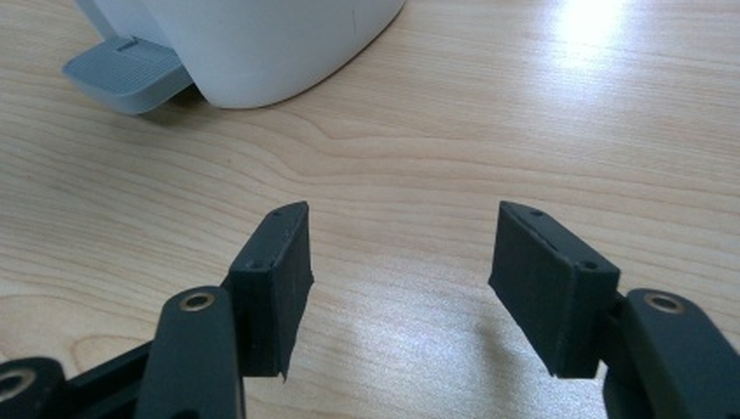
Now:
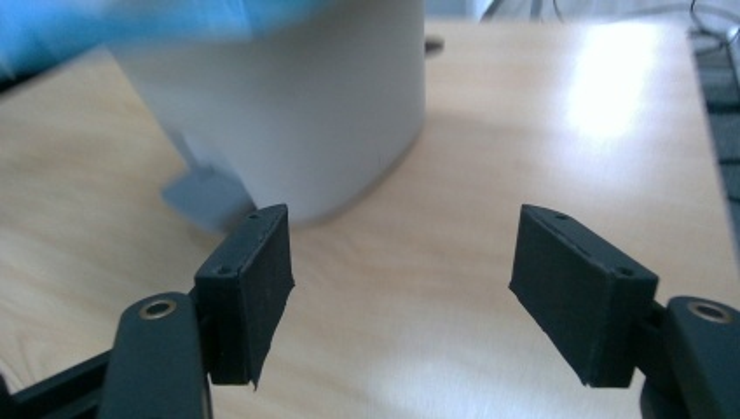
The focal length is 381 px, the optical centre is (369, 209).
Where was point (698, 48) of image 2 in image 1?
out of view
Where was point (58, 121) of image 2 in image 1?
out of view
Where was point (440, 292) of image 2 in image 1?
[436, 176]
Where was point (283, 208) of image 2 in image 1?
on the gripper
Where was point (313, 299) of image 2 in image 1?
[271, 191]
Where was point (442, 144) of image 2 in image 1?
[433, 15]
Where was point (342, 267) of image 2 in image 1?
[309, 154]
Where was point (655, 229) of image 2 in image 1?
[704, 97]
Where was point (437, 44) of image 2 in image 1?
out of view
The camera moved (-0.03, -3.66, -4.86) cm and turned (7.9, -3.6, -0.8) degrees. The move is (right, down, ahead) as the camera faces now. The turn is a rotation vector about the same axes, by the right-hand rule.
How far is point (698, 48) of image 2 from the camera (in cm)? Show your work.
Same point in image 1: out of view, so can't triangulate
Estimated depth ~ 148.3 cm
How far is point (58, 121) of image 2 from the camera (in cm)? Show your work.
Same point in image 1: out of view, so can't triangulate
Estimated depth ~ 44.8 cm
